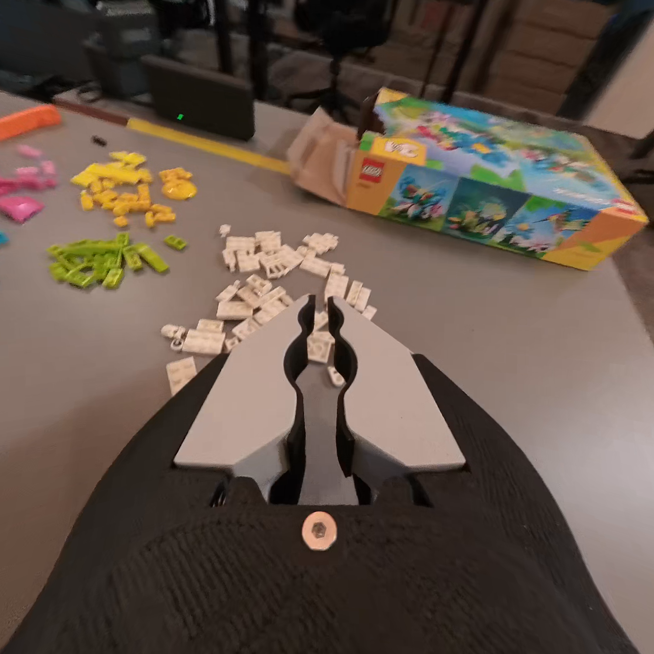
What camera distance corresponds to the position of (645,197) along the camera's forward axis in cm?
211.4

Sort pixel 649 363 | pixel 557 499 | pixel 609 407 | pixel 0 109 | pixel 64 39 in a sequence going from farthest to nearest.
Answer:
1. pixel 64 39
2. pixel 0 109
3. pixel 649 363
4. pixel 609 407
5. pixel 557 499

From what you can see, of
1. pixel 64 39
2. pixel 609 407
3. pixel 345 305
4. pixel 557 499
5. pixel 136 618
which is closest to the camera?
pixel 136 618

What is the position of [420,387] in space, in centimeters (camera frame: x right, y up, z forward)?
(2.6, -1.7, 8.4)

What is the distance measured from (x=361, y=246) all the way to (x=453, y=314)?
0.338ft

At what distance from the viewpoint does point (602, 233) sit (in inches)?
10.87

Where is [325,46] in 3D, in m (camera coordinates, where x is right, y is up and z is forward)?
(-0.010, 1.564, 1.643)

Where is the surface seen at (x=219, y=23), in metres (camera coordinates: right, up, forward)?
(-0.506, 1.435, 1.381)

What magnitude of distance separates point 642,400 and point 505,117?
349.3cm

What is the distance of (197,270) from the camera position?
9.20 inches

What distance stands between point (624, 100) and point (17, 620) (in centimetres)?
436.1

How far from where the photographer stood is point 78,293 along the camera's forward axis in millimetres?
205

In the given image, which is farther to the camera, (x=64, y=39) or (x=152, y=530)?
(x=64, y=39)

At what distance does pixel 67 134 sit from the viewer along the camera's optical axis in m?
0.319

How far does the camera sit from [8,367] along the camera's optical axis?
170mm

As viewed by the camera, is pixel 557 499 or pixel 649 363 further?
pixel 649 363

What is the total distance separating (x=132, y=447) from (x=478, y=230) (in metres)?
0.328

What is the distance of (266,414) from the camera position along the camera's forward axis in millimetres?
76

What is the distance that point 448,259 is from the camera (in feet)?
0.950

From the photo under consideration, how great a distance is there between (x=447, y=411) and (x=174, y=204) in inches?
11.81

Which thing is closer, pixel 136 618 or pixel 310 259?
pixel 136 618

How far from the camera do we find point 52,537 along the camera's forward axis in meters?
0.131

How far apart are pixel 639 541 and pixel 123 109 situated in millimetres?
620
